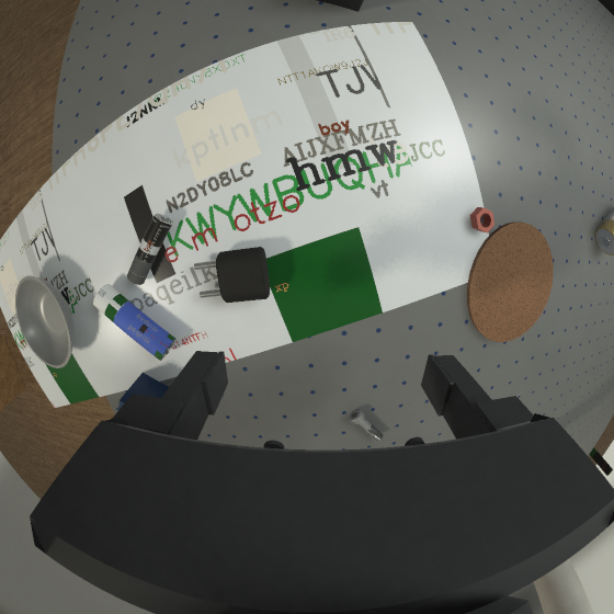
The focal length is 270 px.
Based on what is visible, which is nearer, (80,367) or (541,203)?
(541,203)

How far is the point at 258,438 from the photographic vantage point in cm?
22.7

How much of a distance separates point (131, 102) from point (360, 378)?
27.9 centimetres

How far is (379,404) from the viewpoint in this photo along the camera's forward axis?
0.216 m

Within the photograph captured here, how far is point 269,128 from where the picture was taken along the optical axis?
0.143 meters

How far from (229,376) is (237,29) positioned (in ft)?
0.871

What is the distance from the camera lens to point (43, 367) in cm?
20.4

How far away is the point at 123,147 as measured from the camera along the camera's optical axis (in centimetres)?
14.0

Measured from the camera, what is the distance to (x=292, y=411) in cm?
21.6

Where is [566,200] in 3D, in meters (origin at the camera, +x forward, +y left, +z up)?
(0.153, -0.239, 0.098)

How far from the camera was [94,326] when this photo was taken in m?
0.187

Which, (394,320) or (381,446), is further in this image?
(381,446)

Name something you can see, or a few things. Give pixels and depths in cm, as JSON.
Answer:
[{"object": "plug", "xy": [239, 275], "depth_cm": 15.5}, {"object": "battery", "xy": [149, 248], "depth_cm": 15.4}, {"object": "bolt", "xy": [359, 419], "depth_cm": 20.6}, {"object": "bowl", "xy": [45, 320], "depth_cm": 18.0}, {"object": "nut", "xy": [487, 219], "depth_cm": 16.0}, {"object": "coaster", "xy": [510, 282], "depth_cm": 17.6}]

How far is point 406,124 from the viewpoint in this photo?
0.142 m

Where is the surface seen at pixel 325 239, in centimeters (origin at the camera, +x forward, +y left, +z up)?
(16.9, -1.2, 4.3)

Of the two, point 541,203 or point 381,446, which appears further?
point 381,446

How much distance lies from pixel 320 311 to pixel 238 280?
0.061 m

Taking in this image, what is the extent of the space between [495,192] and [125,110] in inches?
11.09
